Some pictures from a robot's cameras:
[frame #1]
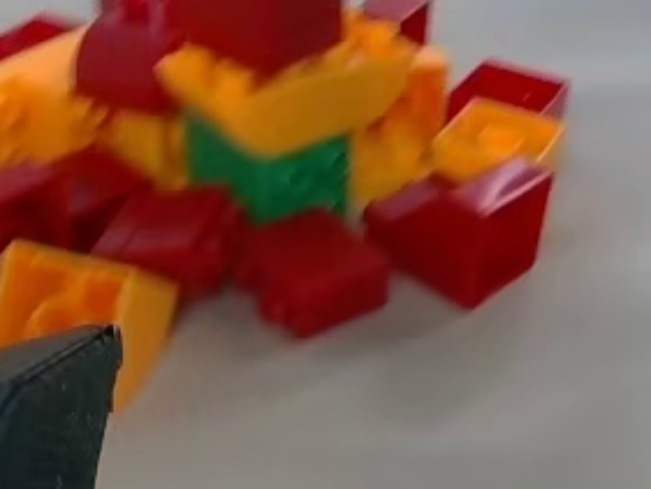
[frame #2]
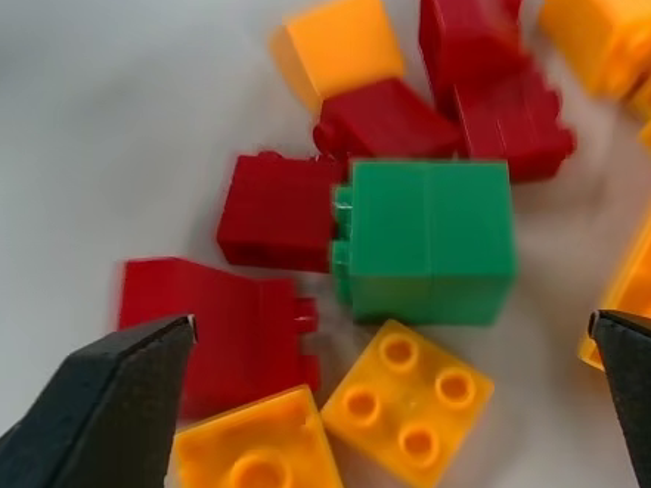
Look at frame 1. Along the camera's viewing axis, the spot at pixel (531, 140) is 0.28 m out.
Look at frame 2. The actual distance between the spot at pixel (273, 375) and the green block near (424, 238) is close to 0.04 m.
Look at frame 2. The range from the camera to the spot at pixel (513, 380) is 0.14 m.
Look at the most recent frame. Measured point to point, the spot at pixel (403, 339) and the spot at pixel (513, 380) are 0.03 m apart.
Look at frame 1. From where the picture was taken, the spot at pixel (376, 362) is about 0.23 m away.
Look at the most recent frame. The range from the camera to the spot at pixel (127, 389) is 0.07 m.
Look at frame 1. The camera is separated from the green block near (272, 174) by 0.24 m.
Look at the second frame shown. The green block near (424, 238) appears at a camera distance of 0.12 m.
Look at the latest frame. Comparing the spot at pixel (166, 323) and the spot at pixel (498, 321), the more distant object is the spot at pixel (498, 321).
